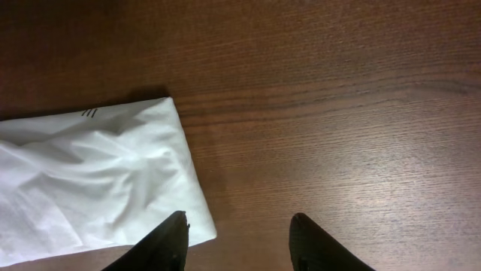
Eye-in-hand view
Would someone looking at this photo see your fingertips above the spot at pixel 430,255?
yes

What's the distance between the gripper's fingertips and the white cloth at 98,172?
200 mm

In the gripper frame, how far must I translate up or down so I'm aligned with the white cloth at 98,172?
62 mm down

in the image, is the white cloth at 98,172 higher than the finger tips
yes

